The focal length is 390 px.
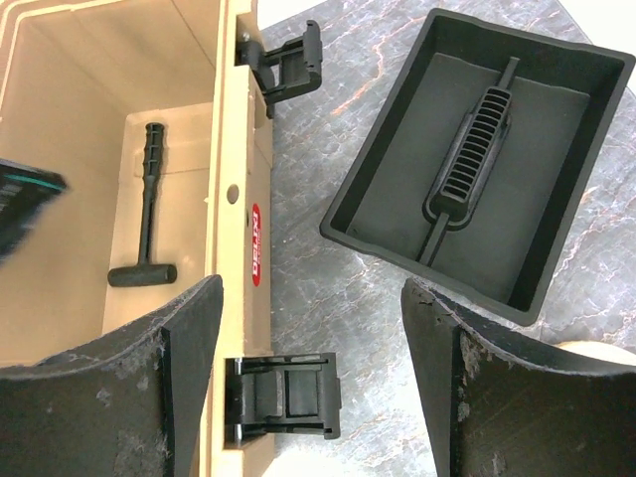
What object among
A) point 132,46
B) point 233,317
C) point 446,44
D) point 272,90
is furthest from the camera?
point 446,44

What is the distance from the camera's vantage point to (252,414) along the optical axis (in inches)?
9.40

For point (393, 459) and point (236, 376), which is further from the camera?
point (393, 459)

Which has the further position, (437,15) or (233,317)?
(437,15)

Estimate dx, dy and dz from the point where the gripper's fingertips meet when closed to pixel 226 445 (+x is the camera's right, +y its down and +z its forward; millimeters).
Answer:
(-50, 101, 73)

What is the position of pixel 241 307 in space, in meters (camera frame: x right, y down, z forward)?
(-0.045, 0.041, 0.237)

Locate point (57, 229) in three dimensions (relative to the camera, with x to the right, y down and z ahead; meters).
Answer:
(-0.253, -0.011, 0.377)

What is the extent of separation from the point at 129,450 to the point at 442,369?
0.076m

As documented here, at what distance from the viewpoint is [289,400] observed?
26.0 centimetres

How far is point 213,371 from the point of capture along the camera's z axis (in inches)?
9.02

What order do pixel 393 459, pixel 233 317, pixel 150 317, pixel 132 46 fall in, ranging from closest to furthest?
1. pixel 150 317
2. pixel 233 317
3. pixel 393 459
4. pixel 132 46

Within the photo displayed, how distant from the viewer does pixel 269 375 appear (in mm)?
262

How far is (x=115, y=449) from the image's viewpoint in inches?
2.81

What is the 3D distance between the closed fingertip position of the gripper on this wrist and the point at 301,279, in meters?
0.265

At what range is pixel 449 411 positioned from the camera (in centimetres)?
9.8

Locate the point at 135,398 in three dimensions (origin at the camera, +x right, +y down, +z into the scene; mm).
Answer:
(-36, 32, 77)

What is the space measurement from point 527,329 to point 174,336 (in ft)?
1.167

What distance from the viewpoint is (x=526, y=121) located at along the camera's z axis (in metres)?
0.415

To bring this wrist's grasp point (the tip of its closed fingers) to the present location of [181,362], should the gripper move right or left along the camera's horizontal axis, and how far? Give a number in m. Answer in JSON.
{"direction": "left", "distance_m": 0.034}

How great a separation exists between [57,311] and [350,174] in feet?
1.022

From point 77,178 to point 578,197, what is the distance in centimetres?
48.9

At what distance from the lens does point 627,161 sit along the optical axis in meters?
0.386

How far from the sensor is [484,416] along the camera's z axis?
78 mm

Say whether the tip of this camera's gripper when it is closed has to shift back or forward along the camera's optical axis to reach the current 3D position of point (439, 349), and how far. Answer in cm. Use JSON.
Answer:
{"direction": "back", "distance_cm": 4.4}

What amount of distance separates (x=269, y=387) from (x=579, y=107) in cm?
41.8

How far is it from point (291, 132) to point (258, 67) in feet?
0.504

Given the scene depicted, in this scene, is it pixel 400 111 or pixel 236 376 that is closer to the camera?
pixel 236 376
